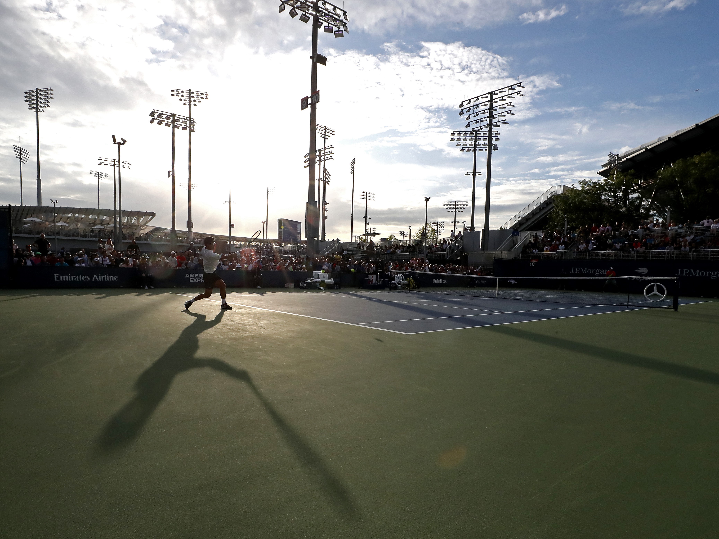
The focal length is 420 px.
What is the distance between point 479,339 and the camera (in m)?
8.07

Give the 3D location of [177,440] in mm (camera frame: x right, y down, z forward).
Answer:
(-1441, 1353, 3244)

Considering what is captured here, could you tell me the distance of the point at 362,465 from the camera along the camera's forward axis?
299 centimetres

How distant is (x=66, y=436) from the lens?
3.22 m

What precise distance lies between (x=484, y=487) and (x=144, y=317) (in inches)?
343

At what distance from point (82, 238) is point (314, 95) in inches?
2098

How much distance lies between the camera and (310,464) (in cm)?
296

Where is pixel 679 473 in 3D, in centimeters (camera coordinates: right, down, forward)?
(230, 147, 308)

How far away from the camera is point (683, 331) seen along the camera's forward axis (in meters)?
10.1

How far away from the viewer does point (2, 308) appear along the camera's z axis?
34.2 ft

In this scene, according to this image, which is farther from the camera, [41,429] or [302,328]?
[302,328]

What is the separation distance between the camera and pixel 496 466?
3061 millimetres

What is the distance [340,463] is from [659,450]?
262cm

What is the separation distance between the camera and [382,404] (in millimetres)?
4263

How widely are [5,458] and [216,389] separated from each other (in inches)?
74.0

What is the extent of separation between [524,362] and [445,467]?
12.3 ft

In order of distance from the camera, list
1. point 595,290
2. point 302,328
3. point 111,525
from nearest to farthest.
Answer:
point 111,525
point 302,328
point 595,290

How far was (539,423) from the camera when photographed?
392 centimetres

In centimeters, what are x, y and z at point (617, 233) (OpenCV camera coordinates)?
(1888, -264, 3117)

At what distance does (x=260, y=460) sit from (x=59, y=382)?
305 cm

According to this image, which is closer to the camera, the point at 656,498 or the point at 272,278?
the point at 656,498

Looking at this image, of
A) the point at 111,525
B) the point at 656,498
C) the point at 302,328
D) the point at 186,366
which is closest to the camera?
the point at 111,525
